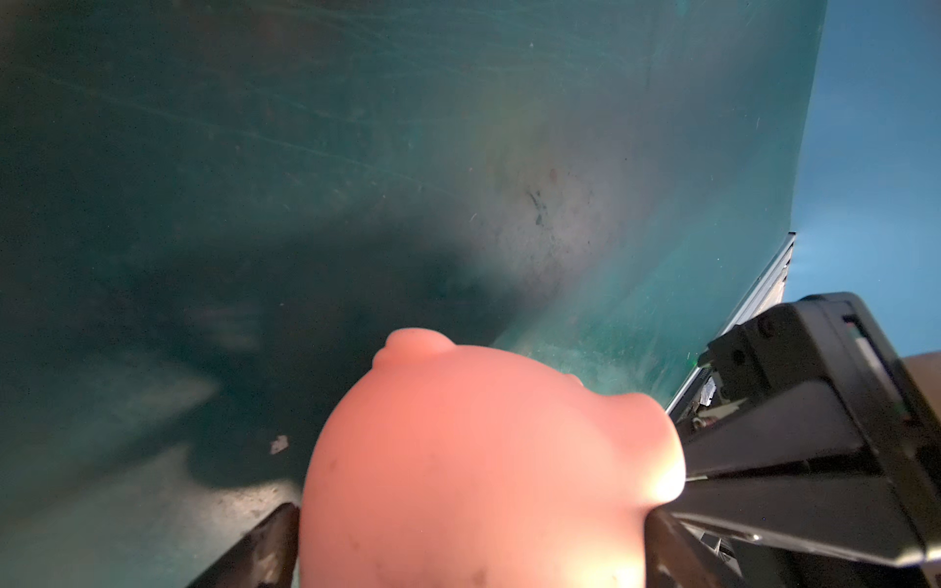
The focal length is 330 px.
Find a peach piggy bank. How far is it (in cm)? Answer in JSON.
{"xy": [488, 476], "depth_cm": 7.4}
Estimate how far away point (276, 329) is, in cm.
10.7
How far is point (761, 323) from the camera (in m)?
0.14
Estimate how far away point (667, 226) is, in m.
0.25
